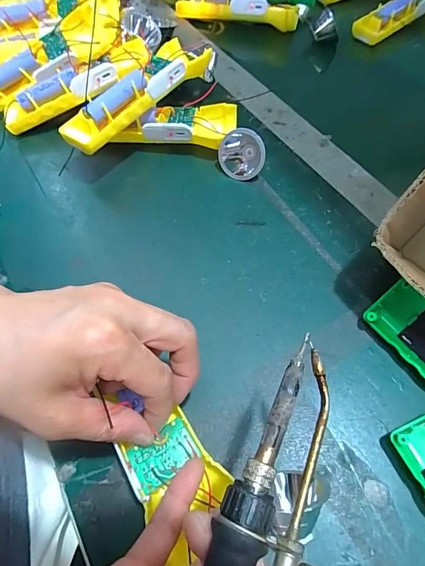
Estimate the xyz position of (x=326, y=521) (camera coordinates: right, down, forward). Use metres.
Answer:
(0.066, 0.137, 0.210)

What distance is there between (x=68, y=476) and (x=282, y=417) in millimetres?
153

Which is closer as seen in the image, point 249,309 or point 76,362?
point 76,362

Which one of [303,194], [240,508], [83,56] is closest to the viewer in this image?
[240,508]

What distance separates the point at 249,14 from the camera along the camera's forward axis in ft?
1.595

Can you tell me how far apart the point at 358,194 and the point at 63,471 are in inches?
12.72

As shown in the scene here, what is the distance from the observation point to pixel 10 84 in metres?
0.382

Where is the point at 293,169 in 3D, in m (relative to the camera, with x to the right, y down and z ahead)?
(0.080, -0.112, 0.358)

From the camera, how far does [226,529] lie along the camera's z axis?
0.131 metres

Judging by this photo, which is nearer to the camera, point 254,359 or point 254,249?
point 254,359

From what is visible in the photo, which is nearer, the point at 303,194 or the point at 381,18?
the point at 303,194

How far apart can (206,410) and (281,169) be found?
24.1cm

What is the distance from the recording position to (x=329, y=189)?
1.127 ft

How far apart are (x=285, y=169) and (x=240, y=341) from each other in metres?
0.186

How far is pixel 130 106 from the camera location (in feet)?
1.071

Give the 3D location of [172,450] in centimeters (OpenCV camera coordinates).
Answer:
(-2.2, 9.5, 20.9)

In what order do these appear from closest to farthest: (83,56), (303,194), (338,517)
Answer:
(338,517) → (303,194) → (83,56)

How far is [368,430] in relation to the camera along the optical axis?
234mm

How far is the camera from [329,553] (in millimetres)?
203

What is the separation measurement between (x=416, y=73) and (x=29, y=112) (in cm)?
50.3

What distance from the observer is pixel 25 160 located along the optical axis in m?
0.376

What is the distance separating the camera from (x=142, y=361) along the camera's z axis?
6.97 inches
